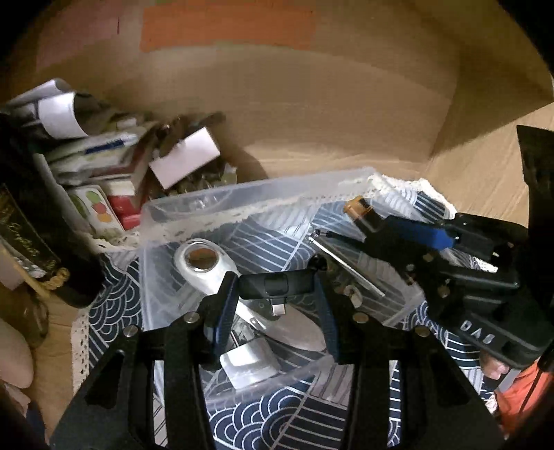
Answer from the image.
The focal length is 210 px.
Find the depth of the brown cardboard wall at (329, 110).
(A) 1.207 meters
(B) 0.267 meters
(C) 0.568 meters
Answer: (B)
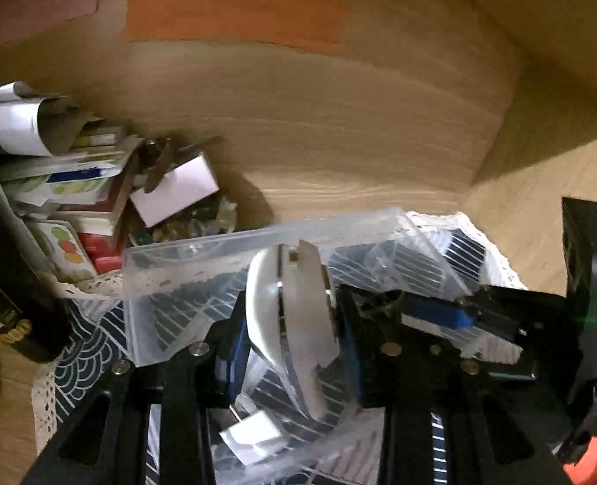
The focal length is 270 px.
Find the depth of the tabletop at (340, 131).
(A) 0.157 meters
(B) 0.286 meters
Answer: (B)
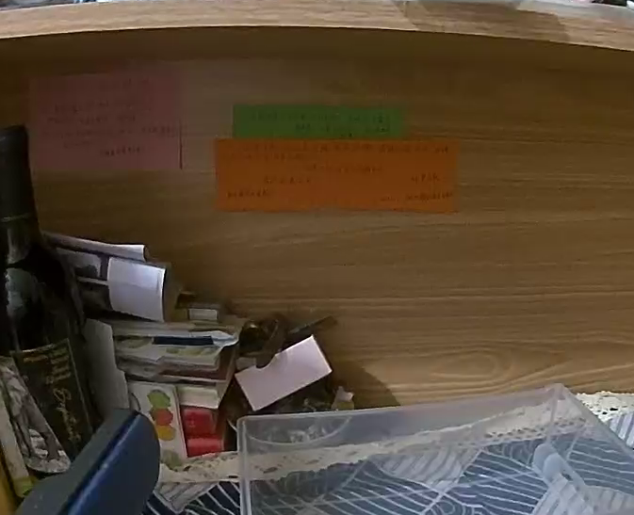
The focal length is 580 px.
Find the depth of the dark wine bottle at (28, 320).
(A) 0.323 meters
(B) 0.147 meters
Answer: (A)
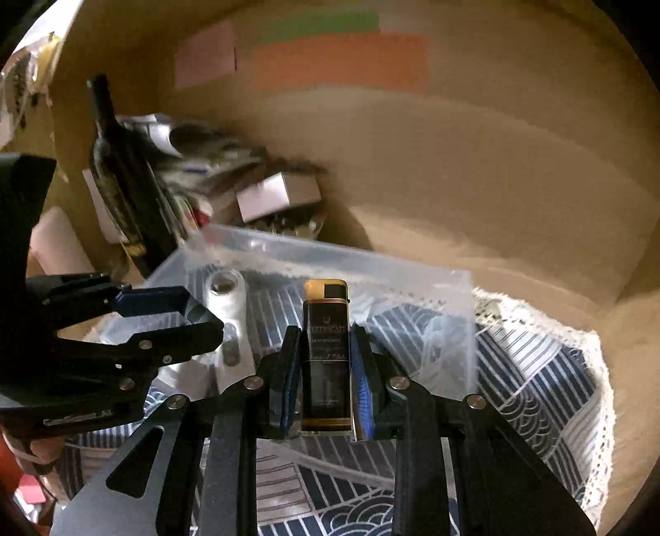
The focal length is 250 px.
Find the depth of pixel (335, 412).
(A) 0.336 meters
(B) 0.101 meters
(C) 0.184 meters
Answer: (B)
